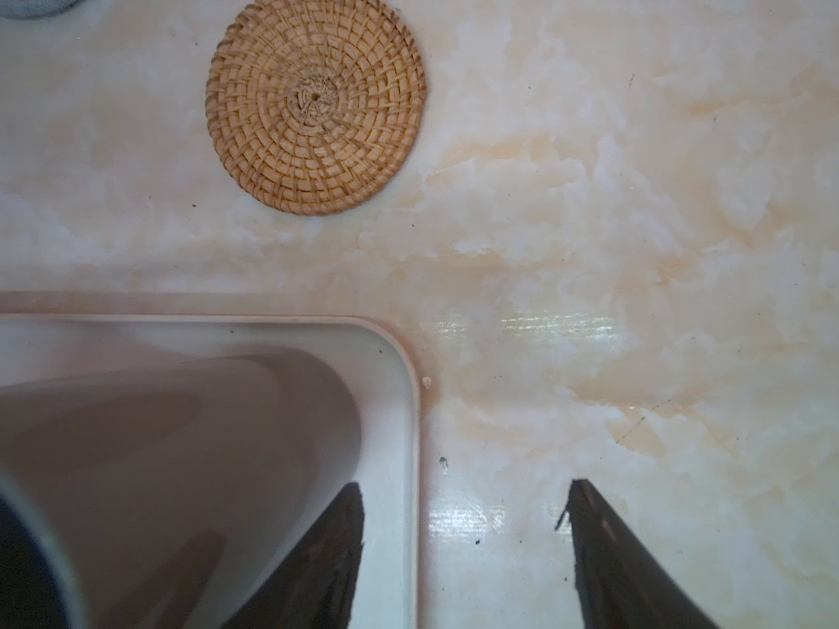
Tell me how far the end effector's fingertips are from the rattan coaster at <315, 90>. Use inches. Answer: 7.0
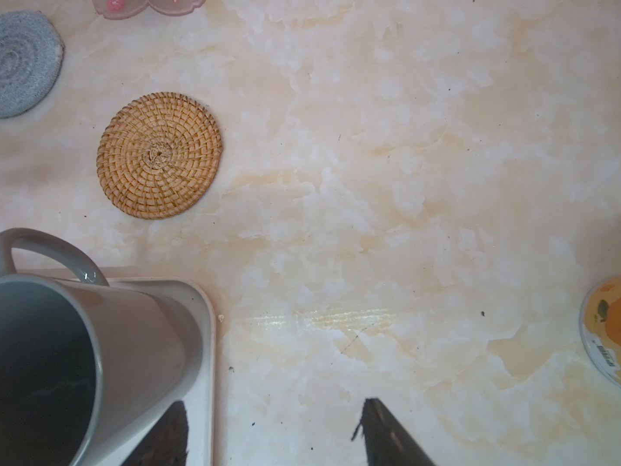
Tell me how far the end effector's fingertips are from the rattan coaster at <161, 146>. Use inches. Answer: 8.8
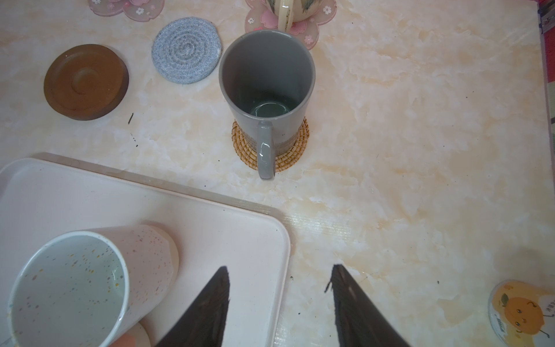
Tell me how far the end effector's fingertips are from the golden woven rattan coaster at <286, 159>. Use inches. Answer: 7.1
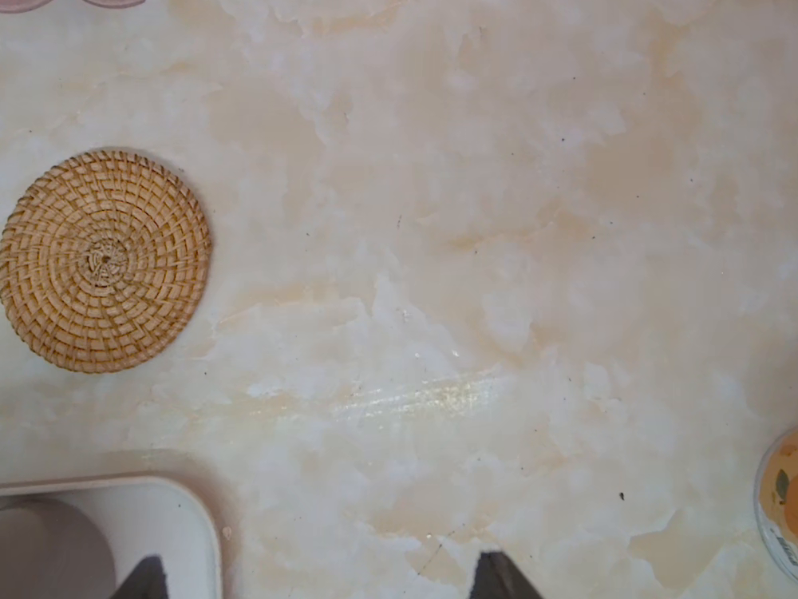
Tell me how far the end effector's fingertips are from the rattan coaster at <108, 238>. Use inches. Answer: 8.7
